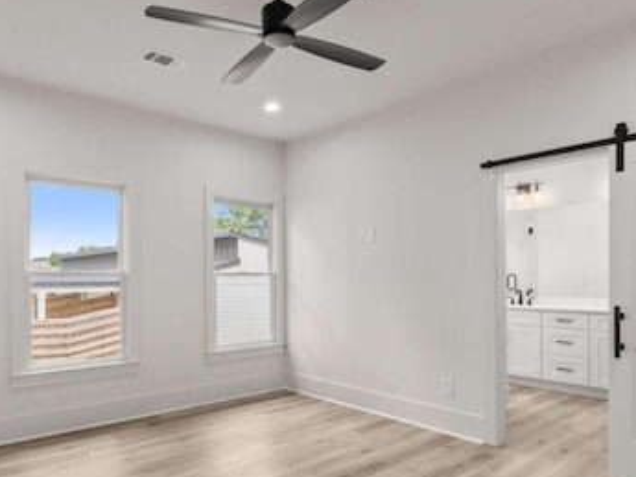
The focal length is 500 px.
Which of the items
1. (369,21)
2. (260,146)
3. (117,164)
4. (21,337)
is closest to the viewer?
(369,21)

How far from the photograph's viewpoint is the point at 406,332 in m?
4.49

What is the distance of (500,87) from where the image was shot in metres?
4.00

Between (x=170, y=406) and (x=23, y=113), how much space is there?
2866 millimetres

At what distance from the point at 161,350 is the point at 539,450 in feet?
10.9

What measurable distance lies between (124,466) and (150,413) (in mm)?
1293

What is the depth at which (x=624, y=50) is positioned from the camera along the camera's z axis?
133 inches

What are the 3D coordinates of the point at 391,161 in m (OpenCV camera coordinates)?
(0.66, -0.70, 4.73)

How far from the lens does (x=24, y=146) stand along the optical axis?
3.97 meters

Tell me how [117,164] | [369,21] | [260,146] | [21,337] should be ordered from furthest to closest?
1. [260,146]
2. [117,164]
3. [21,337]
4. [369,21]

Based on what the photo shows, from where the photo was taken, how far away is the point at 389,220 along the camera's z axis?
15.5ft

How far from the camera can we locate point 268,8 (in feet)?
8.60

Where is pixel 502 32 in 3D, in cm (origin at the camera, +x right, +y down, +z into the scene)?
(118, -132, 345)

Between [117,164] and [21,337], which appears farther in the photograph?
[117,164]

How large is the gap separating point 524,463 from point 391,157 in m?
2.75

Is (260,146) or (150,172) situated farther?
(260,146)

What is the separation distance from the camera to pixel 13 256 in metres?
3.82

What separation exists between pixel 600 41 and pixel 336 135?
2.45 m

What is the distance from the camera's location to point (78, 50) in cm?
350

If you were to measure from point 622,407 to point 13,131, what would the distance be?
188 inches

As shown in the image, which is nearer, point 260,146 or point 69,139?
point 69,139

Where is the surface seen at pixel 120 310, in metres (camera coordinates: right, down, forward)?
(-1.83, 0.67, 4.46)

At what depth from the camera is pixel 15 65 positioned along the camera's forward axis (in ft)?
12.1
